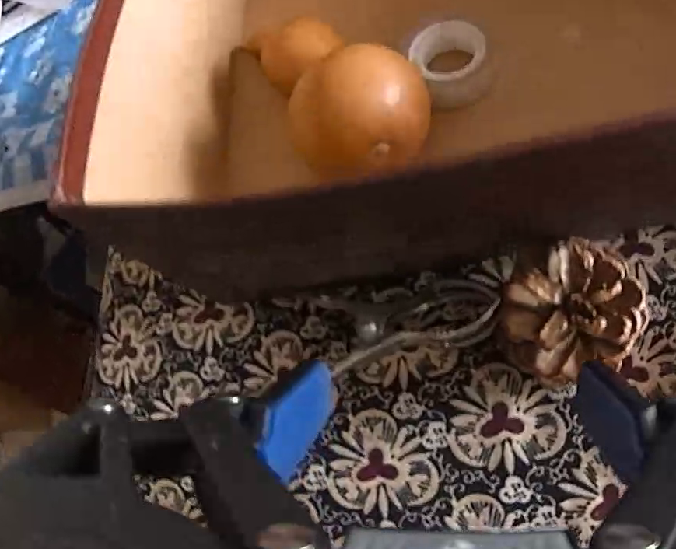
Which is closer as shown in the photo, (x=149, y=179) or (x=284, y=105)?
(x=149, y=179)

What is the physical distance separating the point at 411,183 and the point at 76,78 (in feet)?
0.409

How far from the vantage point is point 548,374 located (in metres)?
0.173

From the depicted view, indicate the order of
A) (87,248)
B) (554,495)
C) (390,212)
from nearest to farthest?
(390,212)
(554,495)
(87,248)

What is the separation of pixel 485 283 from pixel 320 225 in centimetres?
8.9

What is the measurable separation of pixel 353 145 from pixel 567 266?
8.6 centimetres

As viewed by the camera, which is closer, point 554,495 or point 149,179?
point 554,495

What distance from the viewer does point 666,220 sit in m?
0.187

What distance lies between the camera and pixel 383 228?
0.156 m

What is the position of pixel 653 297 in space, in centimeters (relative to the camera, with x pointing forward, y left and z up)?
(19.2, -11.6, -1.0)

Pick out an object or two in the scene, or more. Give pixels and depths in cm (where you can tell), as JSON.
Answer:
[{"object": "pine cone", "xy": [572, 307], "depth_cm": 16.7}, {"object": "gourd", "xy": [359, 105], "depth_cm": 19.9}, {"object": "small tape ring", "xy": [450, 61]}]

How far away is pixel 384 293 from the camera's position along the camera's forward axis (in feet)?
0.751

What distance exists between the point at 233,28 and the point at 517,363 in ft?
0.759

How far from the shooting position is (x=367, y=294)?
0.232 metres

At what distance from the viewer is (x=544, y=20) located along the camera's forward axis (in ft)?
0.797

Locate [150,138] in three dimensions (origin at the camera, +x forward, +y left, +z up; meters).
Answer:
(0.211, 0.074, 0.050)

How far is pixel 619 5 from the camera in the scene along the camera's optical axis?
23.2cm

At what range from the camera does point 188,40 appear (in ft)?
0.814
